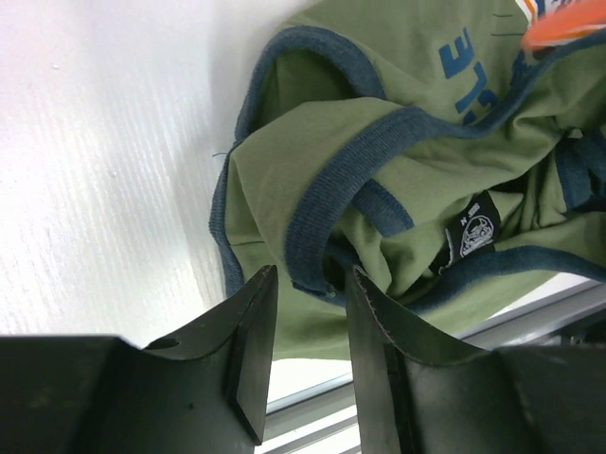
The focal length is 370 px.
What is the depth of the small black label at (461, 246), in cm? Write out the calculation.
Actual size: about 4.6 cm
Edges: (438, 272), (497, 209)
Apparent size = sqrt((497 - 438)^2 + (272 - 209)^2) = 86 px
Distance from the camera = focal length * actual size / apparent size = 370 * 4.6 / 86 = 19.8 cm
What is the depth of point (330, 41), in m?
0.154
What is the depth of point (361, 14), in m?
0.179
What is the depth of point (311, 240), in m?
0.140
